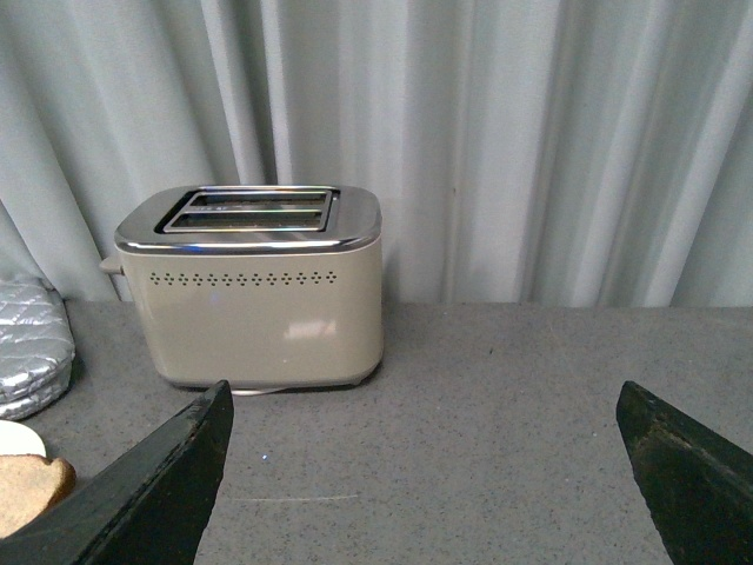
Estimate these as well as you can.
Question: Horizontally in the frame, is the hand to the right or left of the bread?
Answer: Right.

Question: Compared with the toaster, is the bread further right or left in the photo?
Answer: Left.

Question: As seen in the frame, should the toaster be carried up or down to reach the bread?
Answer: Down.

